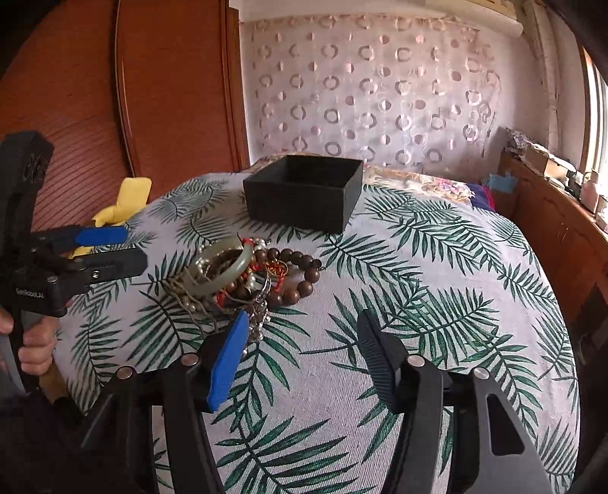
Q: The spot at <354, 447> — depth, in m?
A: 0.100
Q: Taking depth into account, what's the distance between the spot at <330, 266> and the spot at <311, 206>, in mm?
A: 73
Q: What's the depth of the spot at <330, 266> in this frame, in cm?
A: 22.6
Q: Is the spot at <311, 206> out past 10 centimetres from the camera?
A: Yes
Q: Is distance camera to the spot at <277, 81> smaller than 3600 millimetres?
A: Yes
